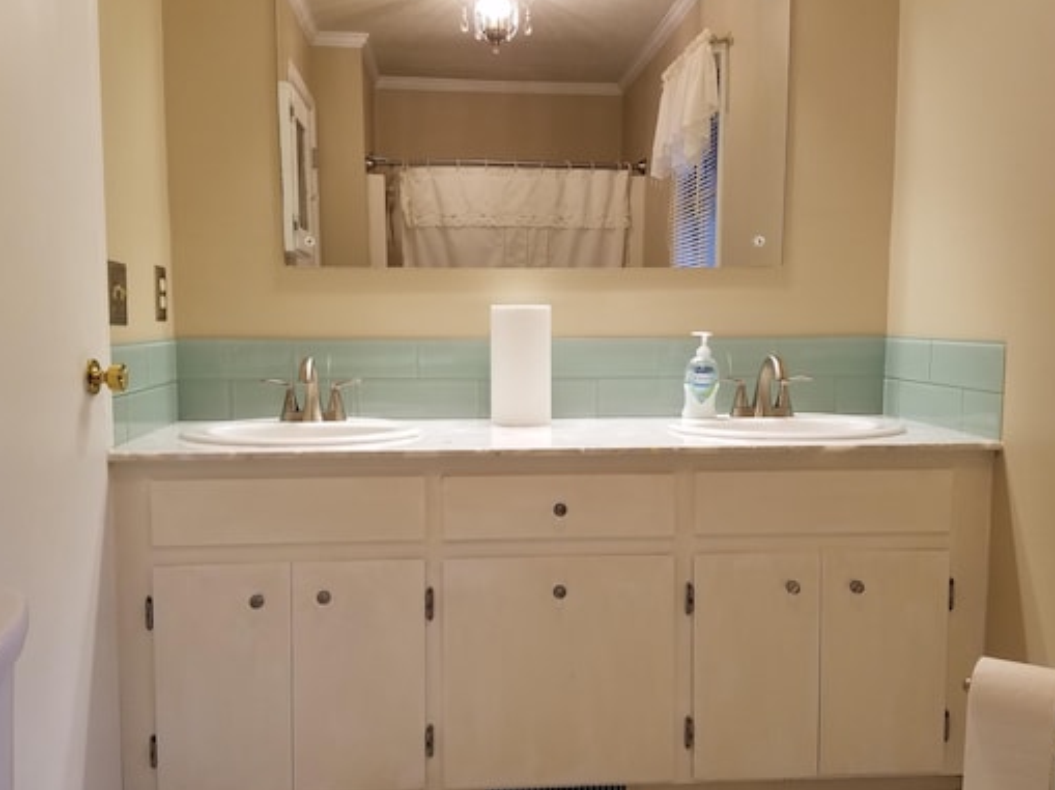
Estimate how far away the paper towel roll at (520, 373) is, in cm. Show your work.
Opposite edges: (521, 304), (520, 427)
Physical size ≈ 29.0 cm
Size in pixels = √((521 − 520)² + (427 − 304)²) = 123 px
Focal length ≈ 860 px
Depth = focal length × physical size / size in pixels = 860 × 29.0 / 123 = 202.8 cm
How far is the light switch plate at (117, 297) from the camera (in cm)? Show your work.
Opposite edges: (117, 260), (118, 326)
Physical size ≈ 13.3 cm
Size in pixels = √((118 − 117)² + (326 − 260)²) = 66 px
Depth = focal length × physical size / size in pixels = 860 × 13.3 / 66 = 173.3 cm
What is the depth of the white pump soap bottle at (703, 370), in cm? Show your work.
Opposite edges: (703, 331), (699, 419)
Physical size ≈ 21.3 cm
Size in pixels = √((703 − 699)² + (419 − 331)²) = 88 px
Depth = focal length × physical size / size in pixels = 860 × 21.3 / 88 = 208.2 cm
